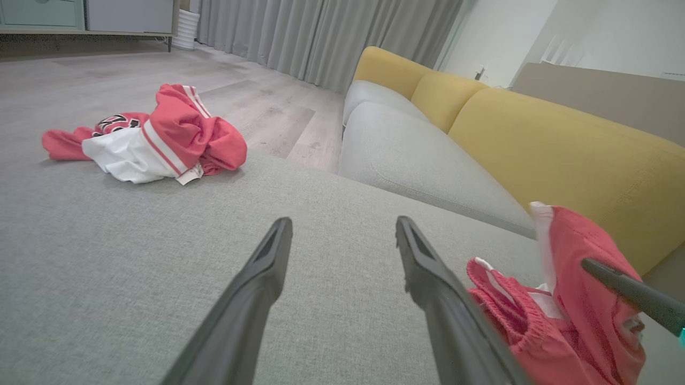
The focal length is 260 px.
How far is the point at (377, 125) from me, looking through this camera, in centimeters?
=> Looks like 104.7 cm.
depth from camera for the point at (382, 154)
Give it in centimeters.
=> 77.3 cm, roughly.
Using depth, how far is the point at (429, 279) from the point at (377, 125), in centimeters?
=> They're about 103.4 cm apart.
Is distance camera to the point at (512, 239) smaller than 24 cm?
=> No
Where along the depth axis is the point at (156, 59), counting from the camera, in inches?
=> Its depth is about 80.2 in.
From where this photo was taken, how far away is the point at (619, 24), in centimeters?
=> 129.8 cm or so.
